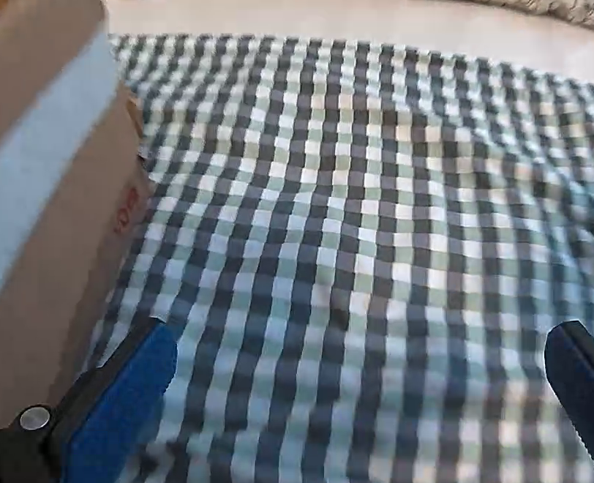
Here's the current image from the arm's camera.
How much distance separates the camera from the checked cloth at (377, 243) (centimetres)? A rough figure will do.
Around 23 cm.
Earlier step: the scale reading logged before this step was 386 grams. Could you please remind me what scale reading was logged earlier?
386 grams
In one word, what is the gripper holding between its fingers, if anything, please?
Nothing
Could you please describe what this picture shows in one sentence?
A gripper with blue and black fingers is open above a rumpled checked cloth in dark, white and pale green, with a brown cardboard box at the left.
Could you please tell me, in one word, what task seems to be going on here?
Unclear
